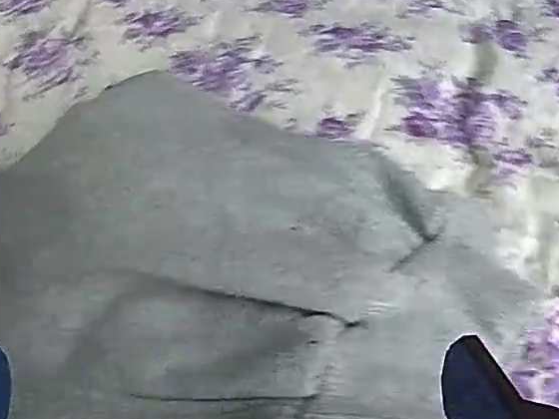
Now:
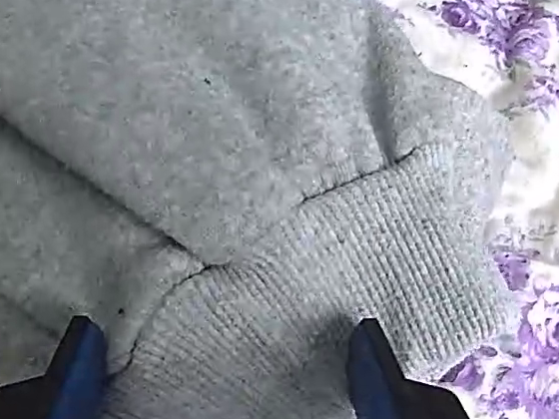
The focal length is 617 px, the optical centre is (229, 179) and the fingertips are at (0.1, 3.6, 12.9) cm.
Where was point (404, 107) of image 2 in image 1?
[422, 205]
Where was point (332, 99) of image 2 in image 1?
[375, 212]
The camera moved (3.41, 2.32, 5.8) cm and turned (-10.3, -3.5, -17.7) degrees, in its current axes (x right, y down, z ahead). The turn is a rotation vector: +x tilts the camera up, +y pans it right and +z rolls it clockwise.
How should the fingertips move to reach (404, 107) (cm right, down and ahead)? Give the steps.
In image 1: (422, 205)
Lens distortion: too large to triangulate
Depth ≈ 14.9 cm
Right of the camera ≈ 4.4 cm
Down from the camera ≈ -1.8 cm
Offset = (right, down, depth) − fingertips = (4.4, -1.8, 14.9) − (0.1, 3.6, 12.9) = (4.3, -5.4, 2.0) cm
Would closing now pinch that exact spot? no
